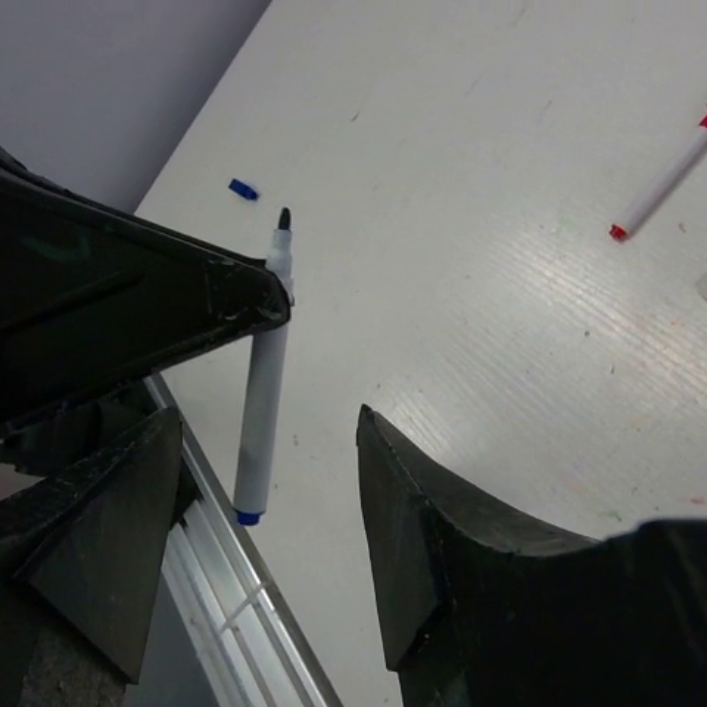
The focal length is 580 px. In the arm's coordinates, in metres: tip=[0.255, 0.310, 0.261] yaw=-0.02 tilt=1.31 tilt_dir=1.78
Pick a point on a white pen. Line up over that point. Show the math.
White pen: at (267, 361)
Where the gripper would land: (564, 497)
Error right in the image: about 0.001 m
Error up in the image: about 0.017 m
Image right, in the arm's axes = (cos(yaw), sin(yaw)) = (cos(-0.02), sin(-0.02)) = (1.000, -0.020)
Image up, in the arm's axes = (-sin(yaw), cos(yaw)) = (0.020, 1.000)
Move = error right * image right + error up * image up = 0.001 * (1.000, -0.020) + 0.017 * (0.020, 1.000) = (0.001, 0.017) m
Goal = tip + move = (0.255, 0.310) + (0.001, 0.017) = (0.256, 0.327) m
Distance to move = sqrt(0.001^2 + 0.017^2) = 0.017 m
Lined up before the move (within 0.02 m)? 0.017 < 0.02, so yes
